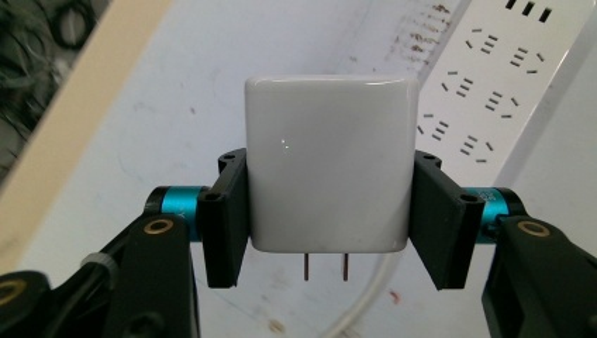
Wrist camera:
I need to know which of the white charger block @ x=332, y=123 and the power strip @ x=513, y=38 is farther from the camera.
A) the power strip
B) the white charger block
A) the power strip
